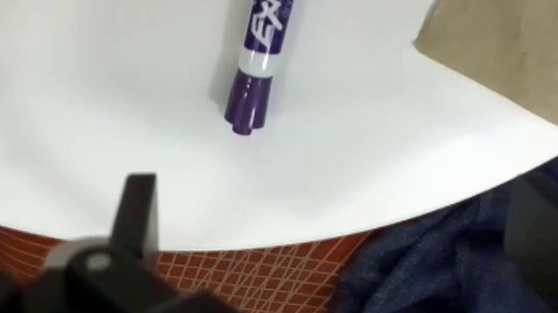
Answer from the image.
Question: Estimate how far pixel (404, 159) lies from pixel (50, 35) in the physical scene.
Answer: 17.3cm.

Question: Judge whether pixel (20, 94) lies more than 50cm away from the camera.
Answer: No.

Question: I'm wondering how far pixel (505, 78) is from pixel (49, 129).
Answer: 20.8cm.

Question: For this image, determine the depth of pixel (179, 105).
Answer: 29.2cm.

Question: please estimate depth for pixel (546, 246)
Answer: 15.0cm.

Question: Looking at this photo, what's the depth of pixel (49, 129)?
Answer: 28.8cm.

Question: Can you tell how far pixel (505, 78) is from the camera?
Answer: 30.6cm.

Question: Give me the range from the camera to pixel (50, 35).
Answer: 26.9cm.

